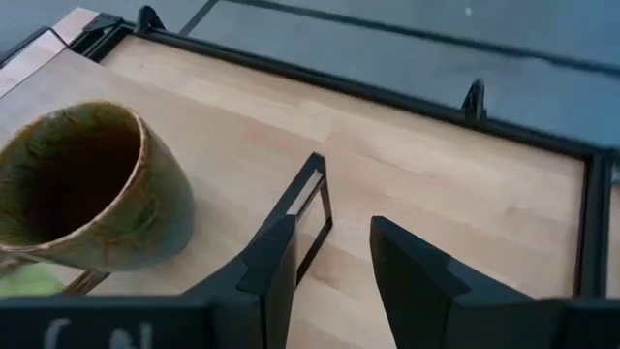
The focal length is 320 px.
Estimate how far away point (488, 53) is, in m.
1.856
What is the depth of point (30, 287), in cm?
40.0
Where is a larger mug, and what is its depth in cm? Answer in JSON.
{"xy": [114, 171], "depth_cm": 23.2}
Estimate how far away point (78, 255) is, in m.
0.172
